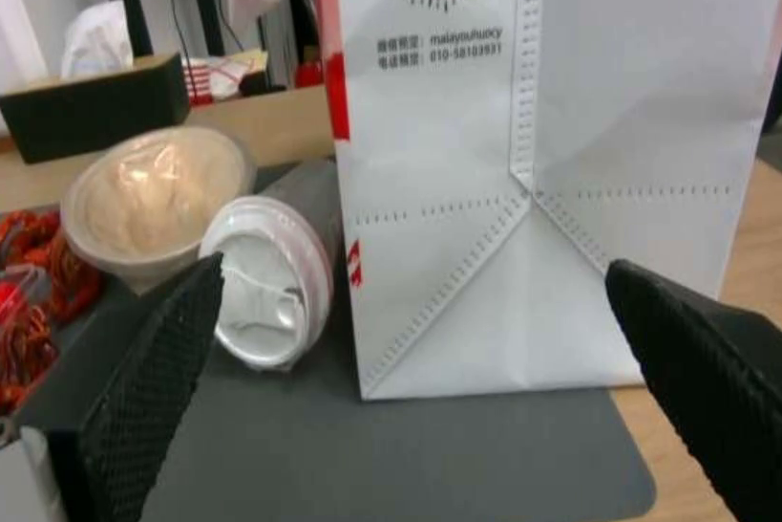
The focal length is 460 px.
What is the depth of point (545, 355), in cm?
27.4
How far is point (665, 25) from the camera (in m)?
0.194
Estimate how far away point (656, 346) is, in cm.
10.0
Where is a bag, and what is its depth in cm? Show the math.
Pixel: (545, 141)
Opposite edges: (336, 151), (755, 151)
Span in the image = 755 - 336 = 419 px
Real span ≈ 19.5 cm
Depth = focal length * real span / span in the image = 460 * 19.5 / 419 = 21.4 cm
